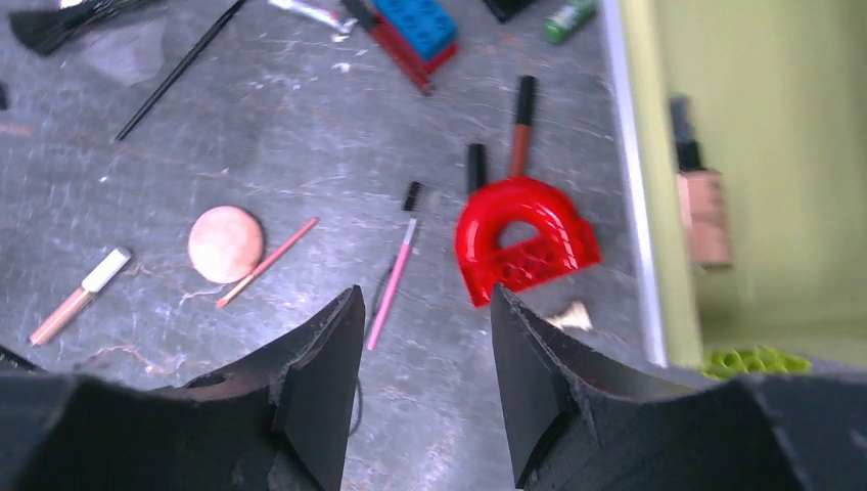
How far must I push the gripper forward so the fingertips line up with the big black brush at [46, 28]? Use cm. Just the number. 28.5
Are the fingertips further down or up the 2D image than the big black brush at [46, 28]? down
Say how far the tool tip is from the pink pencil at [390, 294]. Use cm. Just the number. 19.0
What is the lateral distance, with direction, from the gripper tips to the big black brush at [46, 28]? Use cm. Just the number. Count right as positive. -31.4
